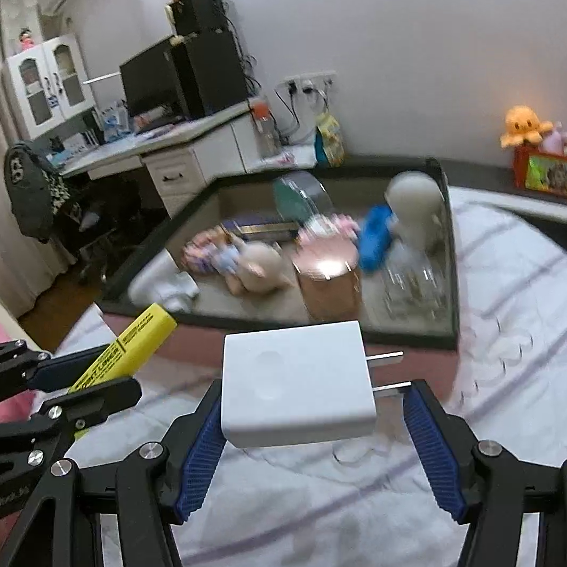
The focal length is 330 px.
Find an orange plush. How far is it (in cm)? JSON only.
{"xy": [523, 126], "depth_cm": 82.6}
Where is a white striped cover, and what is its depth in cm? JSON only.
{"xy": [527, 364], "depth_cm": 18.7}
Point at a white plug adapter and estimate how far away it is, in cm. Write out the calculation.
Pixel: (297, 383)
Edge pixels: (222, 394), (370, 378)
Span in pixels = √((370 - 222)² + (394 - 378)²) = 149 px
True span ≈ 4.7 cm
Depth = focal length × true span / span in pixels = 330 × 4.7 / 149 = 10.4 cm
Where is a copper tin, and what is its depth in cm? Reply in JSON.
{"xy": [328, 284], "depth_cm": 21.3}
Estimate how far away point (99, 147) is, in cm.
169.5
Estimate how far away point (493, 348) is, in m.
0.203
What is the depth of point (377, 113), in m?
1.186
